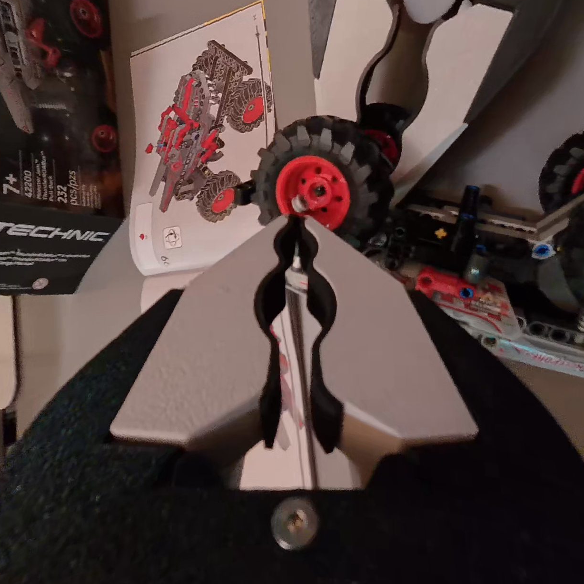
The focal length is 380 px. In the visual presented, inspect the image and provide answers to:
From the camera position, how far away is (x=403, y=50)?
0.23 m

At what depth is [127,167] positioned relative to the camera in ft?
1.05

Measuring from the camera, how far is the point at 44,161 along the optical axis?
25.9cm

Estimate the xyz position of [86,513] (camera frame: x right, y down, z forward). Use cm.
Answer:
(-2.9, 3.0, 5.7)

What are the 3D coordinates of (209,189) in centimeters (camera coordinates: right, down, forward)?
(-6.1, -7.8, 27.8)

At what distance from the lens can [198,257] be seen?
28.4 cm

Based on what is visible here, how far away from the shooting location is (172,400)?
7.3 cm

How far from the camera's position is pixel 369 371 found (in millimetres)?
77

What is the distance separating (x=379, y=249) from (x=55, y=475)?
14.9 cm

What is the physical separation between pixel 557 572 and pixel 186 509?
4.7 centimetres

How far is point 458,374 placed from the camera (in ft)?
0.25

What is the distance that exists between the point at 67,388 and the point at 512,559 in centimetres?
7.5

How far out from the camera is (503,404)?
0.07m

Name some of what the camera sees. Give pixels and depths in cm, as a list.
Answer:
- printed side panel [533, 351]: 17.1 cm

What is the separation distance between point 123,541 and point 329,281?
0.221ft
